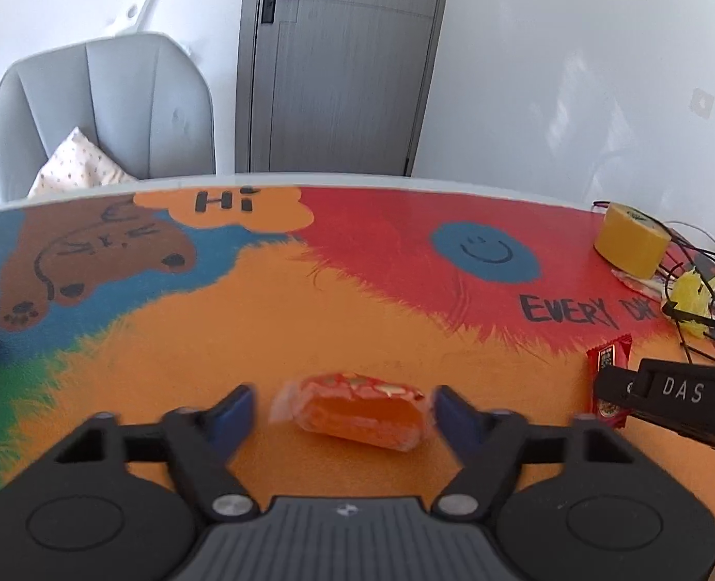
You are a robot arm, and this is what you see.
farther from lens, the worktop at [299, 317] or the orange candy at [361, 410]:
worktop
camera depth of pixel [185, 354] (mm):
176
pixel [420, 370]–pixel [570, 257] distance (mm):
224
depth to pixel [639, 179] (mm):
639
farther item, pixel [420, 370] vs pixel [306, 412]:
pixel [420, 370]
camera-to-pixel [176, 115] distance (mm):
640
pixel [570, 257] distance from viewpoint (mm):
320
